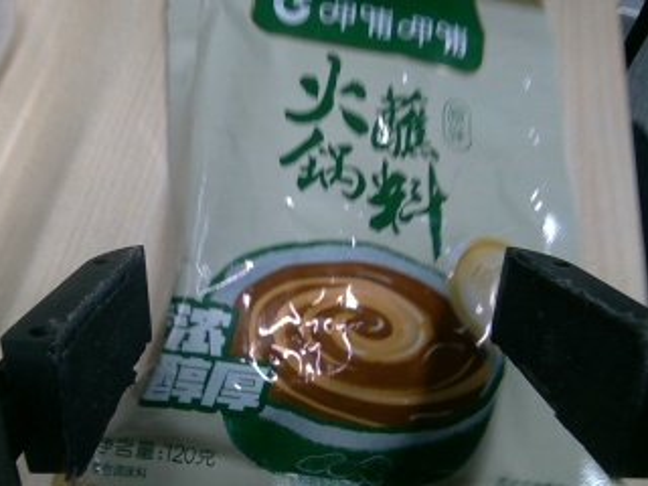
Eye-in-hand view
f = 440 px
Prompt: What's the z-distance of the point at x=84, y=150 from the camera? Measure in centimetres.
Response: 11.8 centimetres.

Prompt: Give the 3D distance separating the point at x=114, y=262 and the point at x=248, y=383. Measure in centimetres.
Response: 3.3 centimetres.

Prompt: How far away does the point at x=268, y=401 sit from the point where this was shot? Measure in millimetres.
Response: 80 millimetres.

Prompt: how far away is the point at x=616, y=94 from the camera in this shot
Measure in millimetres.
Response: 155 millimetres.

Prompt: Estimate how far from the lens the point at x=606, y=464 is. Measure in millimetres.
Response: 70 millimetres.

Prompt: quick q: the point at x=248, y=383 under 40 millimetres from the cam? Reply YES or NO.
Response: NO.

